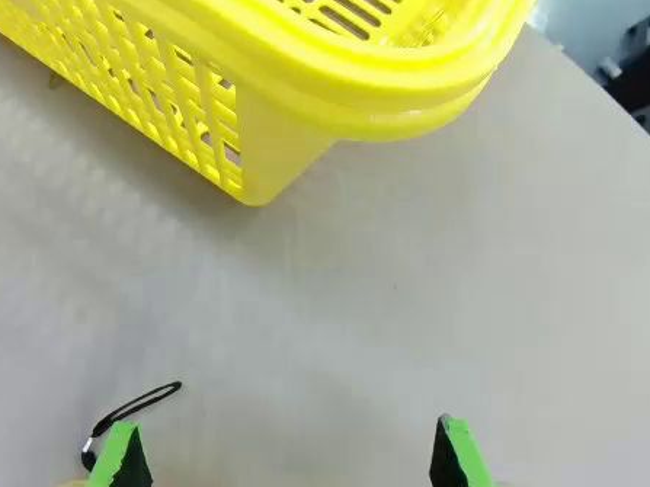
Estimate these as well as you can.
Estimate how far from the lens the slotted plastic basket at (x=179, y=96) is.
(A) 15.5 centimetres (B) 33.9 centimetres
(A) 15.5 centimetres
Which is farther out, point (x=224, y=416) or point (x=55, y=22)?
(A) point (x=55, y=22) (B) point (x=224, y=416)
(B) point (x=224, y=416)
Which is at less depth: point (x=191, y=310) or point (x=461, y=53)?
(A) point (x=461, y=53) (B) point (x=191, y=310)
(A) point (x=461, y=53)
